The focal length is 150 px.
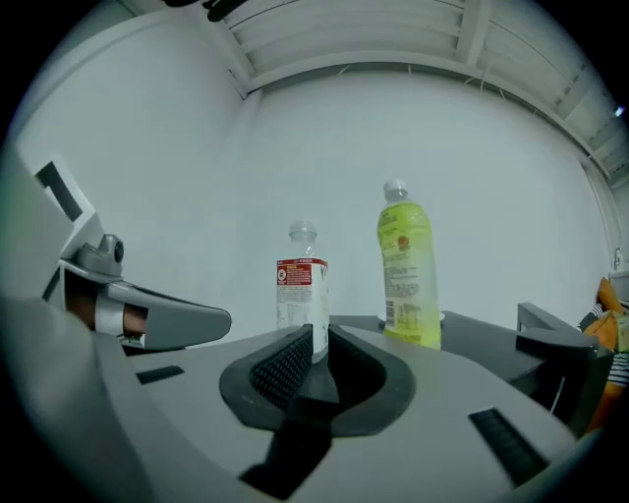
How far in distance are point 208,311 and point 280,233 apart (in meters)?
0.499

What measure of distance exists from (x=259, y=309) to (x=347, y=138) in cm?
85.9

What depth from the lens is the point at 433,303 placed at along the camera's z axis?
12.1cm

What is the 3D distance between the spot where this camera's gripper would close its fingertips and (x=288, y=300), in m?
0.068

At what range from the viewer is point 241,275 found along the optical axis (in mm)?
572

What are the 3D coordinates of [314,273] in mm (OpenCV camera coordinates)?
(-4, 25, 171)

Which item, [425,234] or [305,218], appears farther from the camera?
[305,218]

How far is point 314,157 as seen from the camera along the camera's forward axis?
2.032ft

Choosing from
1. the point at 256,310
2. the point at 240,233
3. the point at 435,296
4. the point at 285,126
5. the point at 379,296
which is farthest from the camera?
the point at 285,126

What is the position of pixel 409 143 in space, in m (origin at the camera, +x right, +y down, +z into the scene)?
(0.421, -0.498, 0.527)

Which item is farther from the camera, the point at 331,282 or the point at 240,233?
the point at 240,233

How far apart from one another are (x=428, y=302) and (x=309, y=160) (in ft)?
2.309

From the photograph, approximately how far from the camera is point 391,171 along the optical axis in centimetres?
52.0

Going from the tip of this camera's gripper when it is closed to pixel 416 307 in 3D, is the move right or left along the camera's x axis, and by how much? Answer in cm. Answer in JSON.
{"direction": "right", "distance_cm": 10.1}

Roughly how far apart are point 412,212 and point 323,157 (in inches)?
24.07

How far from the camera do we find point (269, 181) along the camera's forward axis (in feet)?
2.112

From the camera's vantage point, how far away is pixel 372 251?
0.479 meters

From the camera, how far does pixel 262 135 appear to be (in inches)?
29.66

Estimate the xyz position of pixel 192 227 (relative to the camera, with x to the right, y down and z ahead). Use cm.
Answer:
(-61.8, -12.4, 60.1)

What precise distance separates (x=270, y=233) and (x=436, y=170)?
29.33 inches

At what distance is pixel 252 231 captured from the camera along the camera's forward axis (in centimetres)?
60.5

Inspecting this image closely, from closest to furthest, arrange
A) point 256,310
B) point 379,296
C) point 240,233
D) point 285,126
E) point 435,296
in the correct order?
point 435,296 → point 379,296 → point 256,310 → point 240,233 → point 285,126

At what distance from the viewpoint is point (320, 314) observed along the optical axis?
0.550ft

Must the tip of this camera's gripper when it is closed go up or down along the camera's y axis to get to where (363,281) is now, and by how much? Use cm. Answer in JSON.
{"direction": "down", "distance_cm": 4.2}

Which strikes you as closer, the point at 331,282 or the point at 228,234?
the point at 331,282

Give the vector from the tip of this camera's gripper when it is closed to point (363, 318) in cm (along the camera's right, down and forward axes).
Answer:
(12.7, 12.2, 25.7)

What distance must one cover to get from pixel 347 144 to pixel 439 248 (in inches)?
23.08
